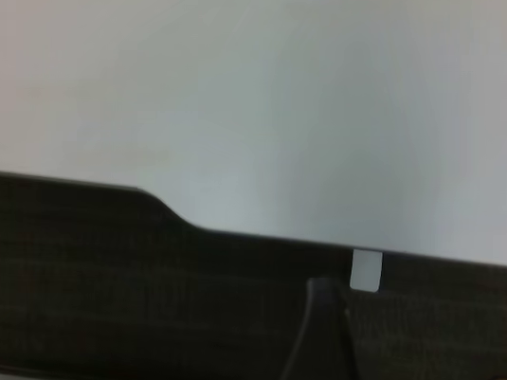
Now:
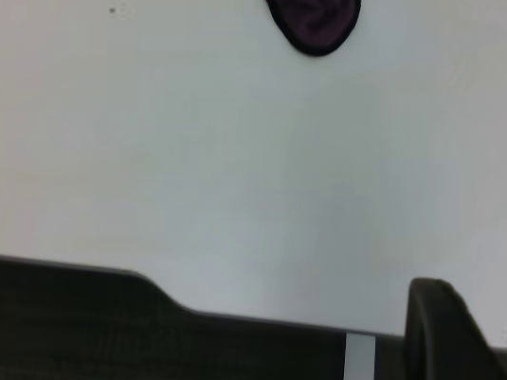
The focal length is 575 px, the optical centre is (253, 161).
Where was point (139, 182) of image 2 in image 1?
[140, 92]
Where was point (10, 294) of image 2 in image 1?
[22, 189]
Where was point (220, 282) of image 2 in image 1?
[225, 198]
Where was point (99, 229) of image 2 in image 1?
[99, 142]
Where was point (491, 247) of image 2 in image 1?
out of view
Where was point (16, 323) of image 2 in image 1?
[30, 217]
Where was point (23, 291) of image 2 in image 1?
[34, 187]
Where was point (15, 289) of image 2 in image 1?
[27, 185]
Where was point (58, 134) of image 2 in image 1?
[51, 38]
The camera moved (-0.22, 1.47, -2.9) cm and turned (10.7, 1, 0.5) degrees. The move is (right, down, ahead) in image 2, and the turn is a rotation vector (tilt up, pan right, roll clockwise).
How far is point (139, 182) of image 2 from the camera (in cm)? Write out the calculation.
Same point in image 1: (140, 92)
Lens distortion: small
Without the rotation = (140, 92) rotated by (-10.7, -1, -0.5) degrees = (130, 201)
Disparity in y = 201 - 182 = 19 px
Pixels from centre = 201 - 161 = 40 px
Depth = (focal length * move down - pixels from centre * move ahead) / disparity = (575 * 1.47 - 40 * (-2.9)) / 19 = (845.25 - (-116)) / 19 = 961.25 / 19 = 50.6 cm
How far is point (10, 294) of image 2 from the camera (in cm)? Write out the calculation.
Same point in image 1: (22, 189)
Lens distortion: small
Without the rotation = (22, 189) rotated by (-10.7, -1, -0.5) degrees = (4, 302)
Disparity in y = 302 - 294 = 8 px, too small to triangulate
Estimated depth ~ 136.1 cm
